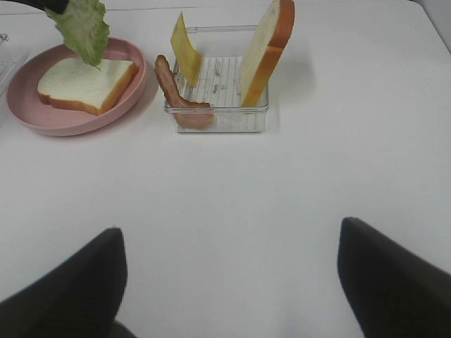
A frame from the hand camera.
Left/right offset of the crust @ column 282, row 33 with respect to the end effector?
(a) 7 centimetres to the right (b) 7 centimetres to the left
a
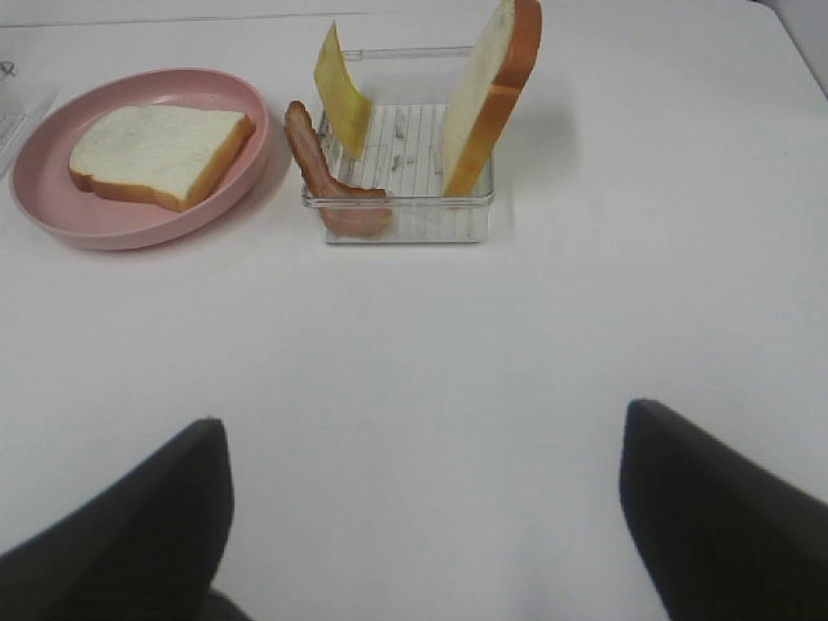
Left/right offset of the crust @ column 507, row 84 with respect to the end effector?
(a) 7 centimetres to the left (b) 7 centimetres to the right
b
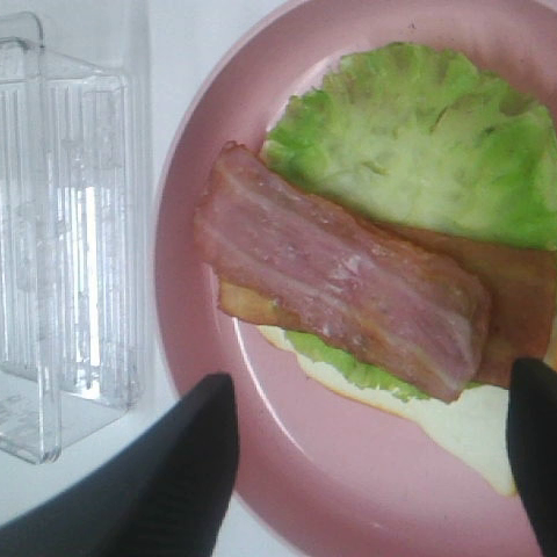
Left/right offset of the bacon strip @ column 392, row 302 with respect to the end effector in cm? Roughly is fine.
1 centimetre to the right
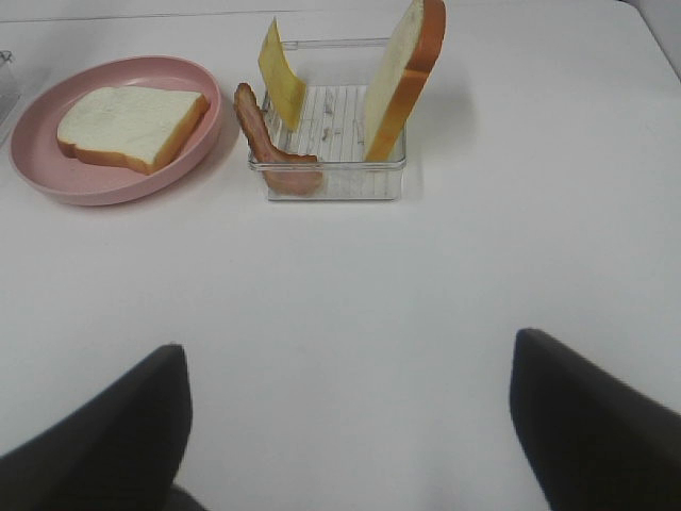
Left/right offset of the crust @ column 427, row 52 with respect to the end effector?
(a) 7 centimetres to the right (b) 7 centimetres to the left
a
